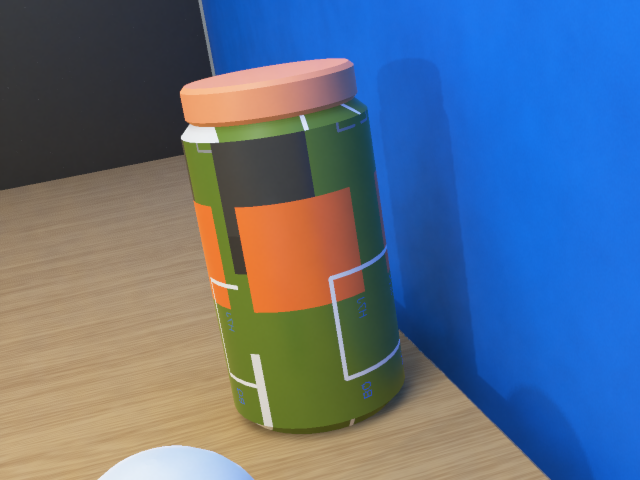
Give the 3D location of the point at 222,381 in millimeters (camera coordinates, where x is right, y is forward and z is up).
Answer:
(-48, 427, -70)

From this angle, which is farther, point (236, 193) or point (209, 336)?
point (209, 336)

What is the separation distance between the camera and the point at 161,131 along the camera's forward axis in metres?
1.091

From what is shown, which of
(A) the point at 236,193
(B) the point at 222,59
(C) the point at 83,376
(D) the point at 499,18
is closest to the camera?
(D) the point at 499,18

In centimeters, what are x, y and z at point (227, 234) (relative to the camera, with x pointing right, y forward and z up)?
(-3.6, 34.0, 0.2)

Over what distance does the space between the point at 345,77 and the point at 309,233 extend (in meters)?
0.062

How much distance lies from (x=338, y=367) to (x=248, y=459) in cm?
5.2

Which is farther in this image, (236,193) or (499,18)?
(236,193)

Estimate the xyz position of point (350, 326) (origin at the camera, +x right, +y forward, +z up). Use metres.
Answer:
(0.012, 0.348, -0.035)

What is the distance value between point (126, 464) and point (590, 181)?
0.162 meters

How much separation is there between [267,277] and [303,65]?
3.56 inches

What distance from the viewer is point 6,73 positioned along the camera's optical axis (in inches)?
40.54

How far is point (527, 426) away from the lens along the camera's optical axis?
0.362 m

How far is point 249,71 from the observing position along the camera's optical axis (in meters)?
0.373

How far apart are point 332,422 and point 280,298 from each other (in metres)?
0.058

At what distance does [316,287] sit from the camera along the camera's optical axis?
33.9 cm

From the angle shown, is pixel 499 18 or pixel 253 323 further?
pixel 253 323

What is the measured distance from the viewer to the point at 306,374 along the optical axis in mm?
349

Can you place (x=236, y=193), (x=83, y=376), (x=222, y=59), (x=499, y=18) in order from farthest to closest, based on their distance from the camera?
1. (x=222, y=59)
2. (x=83, y=376)
3. (x=236, y=193)
4. (x=499, y=18)

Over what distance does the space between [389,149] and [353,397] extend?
0.520ft

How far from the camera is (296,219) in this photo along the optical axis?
331 millimetres

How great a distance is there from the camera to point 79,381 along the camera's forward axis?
455 millimetres

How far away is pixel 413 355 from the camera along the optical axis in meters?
0.422
